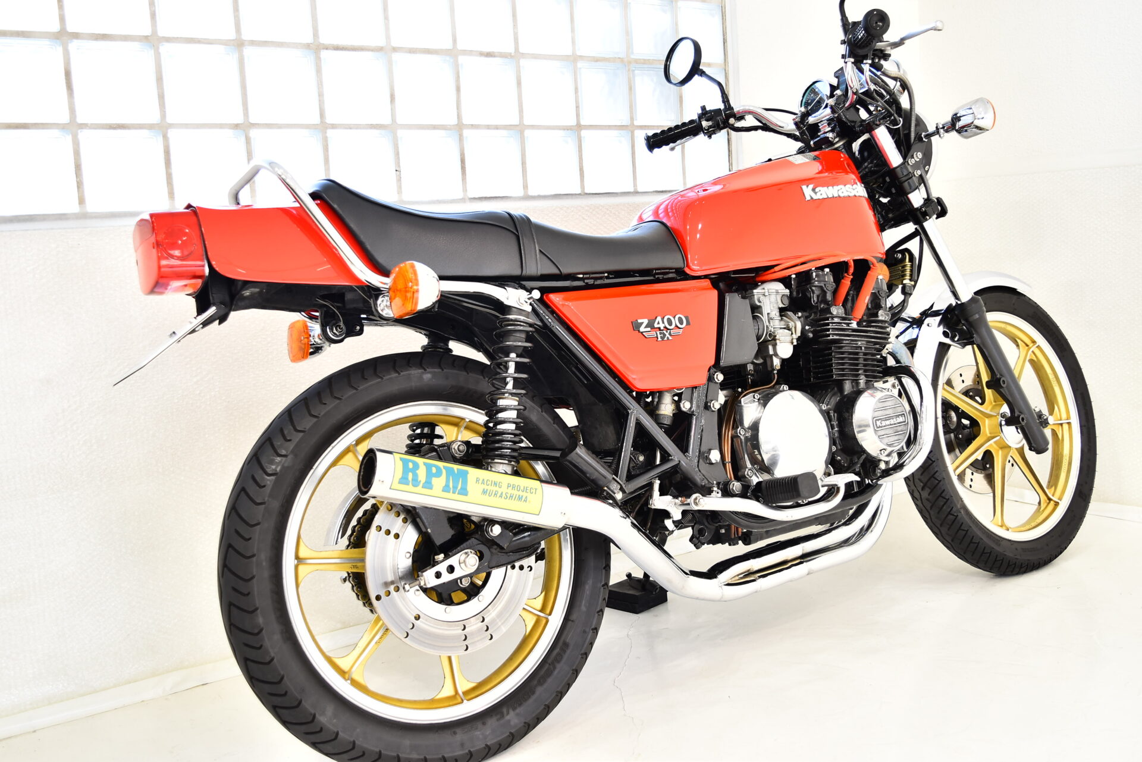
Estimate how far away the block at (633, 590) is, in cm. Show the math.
Endpoints: (608, 593), (667, 593)
Actual size ≈ 12.6 cm
Size in the image = 667 - 608 = 59 px
Focal length ≈ 1140 px
Depth = focal length · actual size / size in the image = 1140 · 12.6 / 59 = 243.5 cm
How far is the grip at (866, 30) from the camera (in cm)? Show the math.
Endpoints: (886, 13), (850, 51)
Actual size ≈ 9.6 cm
Size in the image = √((886 - 850)² + (51 - 13)²) = 52 px
Depth = focal length · actual size / size in the image = 1140 · 9.6 / 52 = 210.5 cm
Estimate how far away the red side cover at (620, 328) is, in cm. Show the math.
Endpoints: (551, 307), (718, 293)
Actual size ≈ 27.6 cm
Size in the image = √((718 - 551)² + (307 - 293)²) = 168 px
Depth = focal length · actual size / size in the image = 1140 · 27.6 / 168 = 187.3 cm
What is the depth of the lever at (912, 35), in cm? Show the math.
Endpoints: (876, 49), (944, 24)
Actual size ≈ 13.1 cm
Size in the image = √((944 - 876)² + (49 - 24)²) = 72 px
Depth = focal length · actual size / size in the image = 1140 · 13.1 / 72 = 207.4 cm
